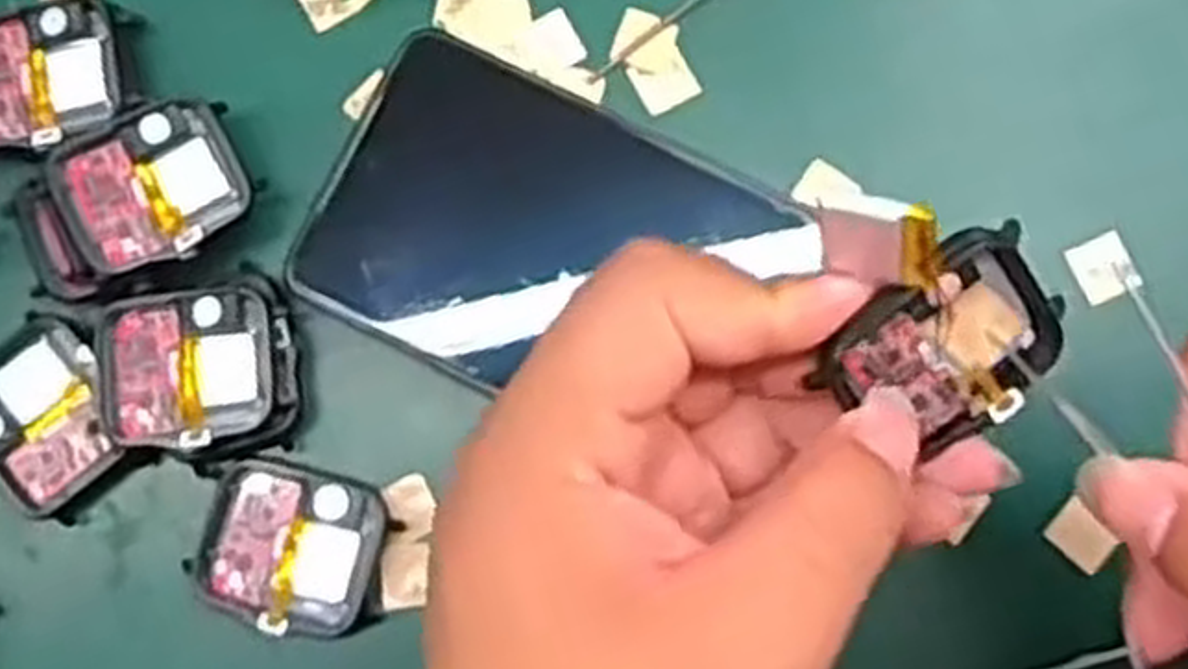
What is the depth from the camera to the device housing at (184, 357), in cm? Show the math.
Edges: (96, 365), (301, 365)
Physical span parallel to the image plane ≈ 5.1 cm
Span in pixels = 301 - 96 = 205 px
Focal length ≈ 1460 px
Depth = focal length × physical span / span in pixels = 1460 × 5.1 / 205 = 36.3 cm
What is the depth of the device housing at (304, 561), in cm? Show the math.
Edges: (203, 529), (378, 580)
Physical span parallel to the image plane ≈ 4.5 cm
Span in pixels = √((378 - 203)² + (580 - 529)²) = 182 px
Depth = focal length × physical span / span in pixels = 1460 × 4.5 / 182 = 36.1 cm
